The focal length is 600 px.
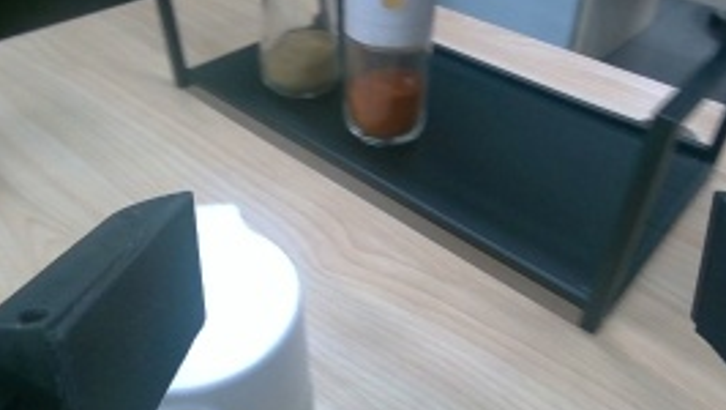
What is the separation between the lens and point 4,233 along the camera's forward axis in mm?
400

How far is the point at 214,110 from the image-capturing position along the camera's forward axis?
517 mm

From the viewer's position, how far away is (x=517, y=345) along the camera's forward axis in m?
0.324

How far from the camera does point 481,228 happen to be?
37.9cm

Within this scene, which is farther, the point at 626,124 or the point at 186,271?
the point at 626,124

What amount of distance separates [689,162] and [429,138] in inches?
7.72

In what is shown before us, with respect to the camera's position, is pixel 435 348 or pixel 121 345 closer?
pixel 121 345

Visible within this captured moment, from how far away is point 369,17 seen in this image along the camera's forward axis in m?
0.379

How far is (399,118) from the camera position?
43.4cm

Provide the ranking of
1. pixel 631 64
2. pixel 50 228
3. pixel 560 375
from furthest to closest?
pixel 631 64, pixel 50 228, pixel 560 375

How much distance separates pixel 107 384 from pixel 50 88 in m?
0.557

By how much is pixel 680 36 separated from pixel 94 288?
246.7 centimetres

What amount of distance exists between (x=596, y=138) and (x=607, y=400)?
0.765 feet

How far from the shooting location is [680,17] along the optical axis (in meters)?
2.255

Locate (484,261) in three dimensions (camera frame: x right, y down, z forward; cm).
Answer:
(7.7, 3.5, 37.4)

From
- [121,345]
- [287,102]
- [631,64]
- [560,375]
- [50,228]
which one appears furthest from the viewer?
[631,64]

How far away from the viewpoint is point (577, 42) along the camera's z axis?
69.99 inches

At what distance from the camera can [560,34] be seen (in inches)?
69.54

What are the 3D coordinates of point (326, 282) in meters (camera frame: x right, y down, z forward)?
(-0.021, 0.047, 0.362)

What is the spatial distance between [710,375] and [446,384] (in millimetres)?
141

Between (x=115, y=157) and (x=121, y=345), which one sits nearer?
(x=121, y=345)

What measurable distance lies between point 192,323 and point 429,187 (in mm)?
328

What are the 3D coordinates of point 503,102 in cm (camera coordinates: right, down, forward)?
(12.3, -8.9, 50.8)
